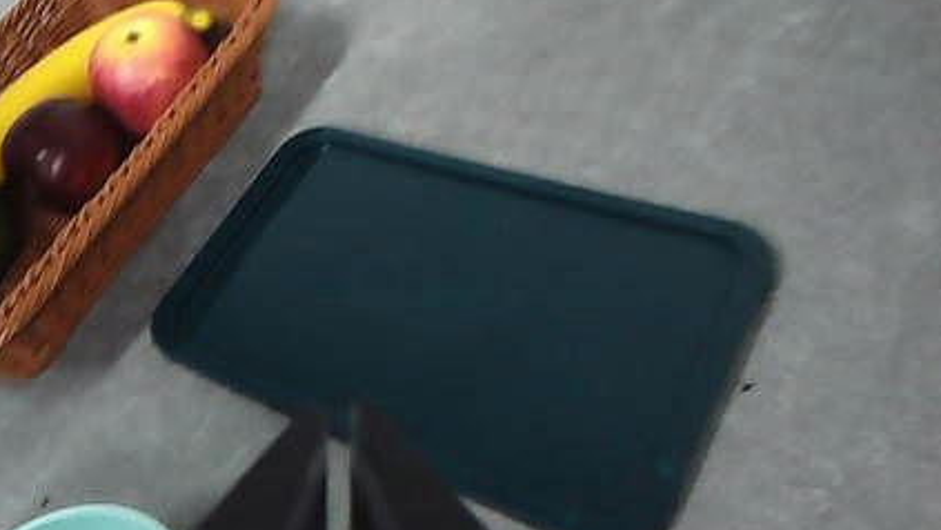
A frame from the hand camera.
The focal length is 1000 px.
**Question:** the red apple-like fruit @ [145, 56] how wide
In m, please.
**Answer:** ~0.066 m

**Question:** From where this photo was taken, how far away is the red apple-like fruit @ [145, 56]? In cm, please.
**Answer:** ~55.6 cm

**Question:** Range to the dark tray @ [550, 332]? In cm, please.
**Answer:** ~44.3 cm

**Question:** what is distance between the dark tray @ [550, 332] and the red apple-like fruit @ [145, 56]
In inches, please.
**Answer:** ~10.6 in

